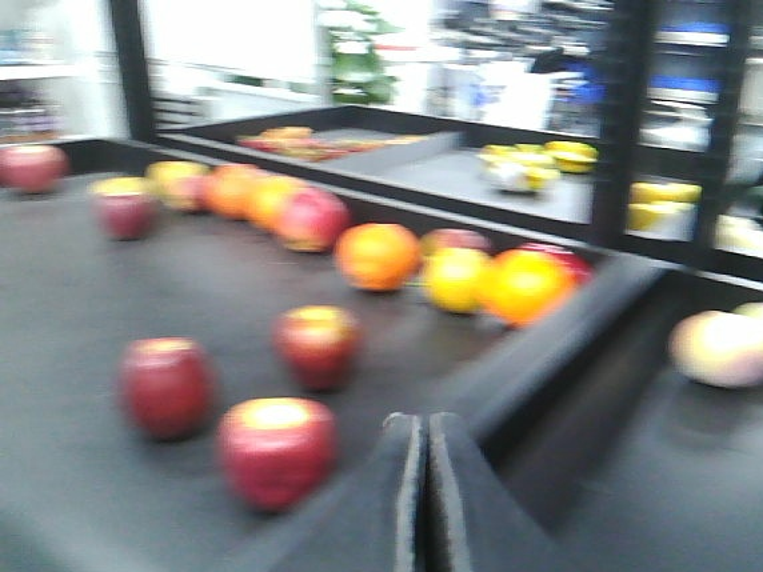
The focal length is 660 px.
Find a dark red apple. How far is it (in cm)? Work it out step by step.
Pixel: (315, 339)
Edge pixels: (317, 306), (317, 390)
Apparent size = 390 − 306 = 84 px
Actual size ≈ 8.1 cm
Depth = focal length × actual size / apparent size = 660 × 8.1 / 84 = 63.6 cm
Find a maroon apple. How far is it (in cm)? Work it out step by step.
Pixel: (312, 220)
Edge pixels: (289, 249), (331, 195)
Apparent size = √((331 − 289)² + (249 − 195)²) = 68 px
Actual size ≈ 10.5 cm
Depth = focal length × actual size / apparent size = 660 × 10.5 / 68 = 101.9 cm
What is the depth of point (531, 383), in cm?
55.4
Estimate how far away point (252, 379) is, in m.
0.67
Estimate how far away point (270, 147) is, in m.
1.68
